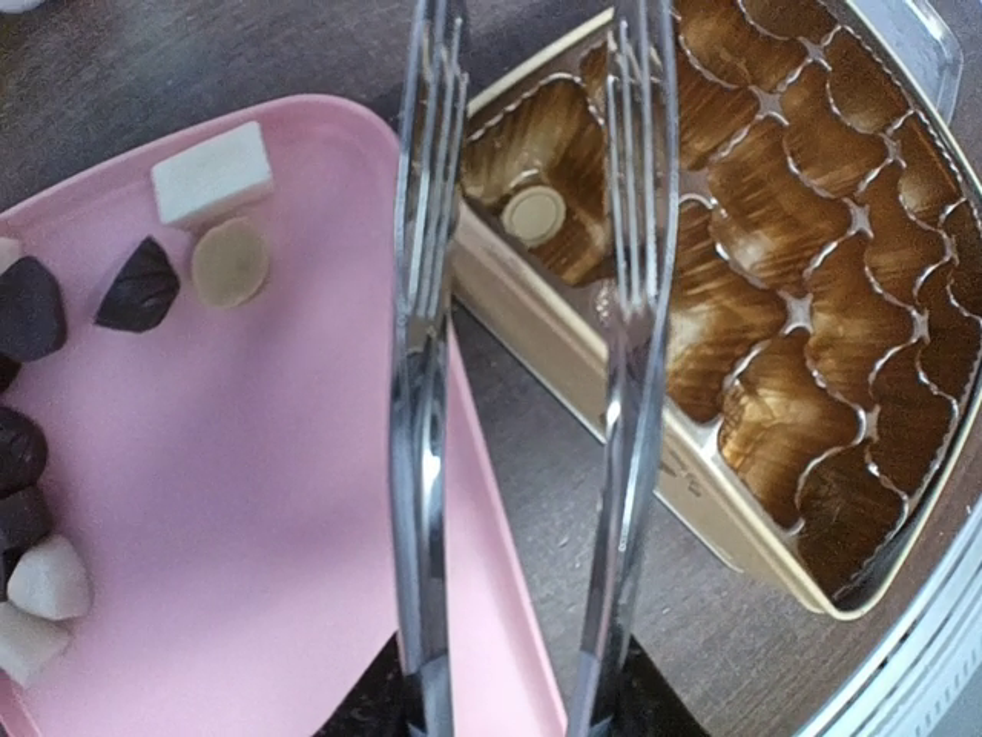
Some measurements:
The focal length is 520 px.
from the camera's view, the gold tin near 826,292 is, relative to the pink tray near 212,482, on the right.
Gripper direction (vertical, image) to get closer to the gold tin near 826,292: up.
Toward the gold tin near 826,292, the pink tray near 212,482 must move in the image in this vertical direction: up.
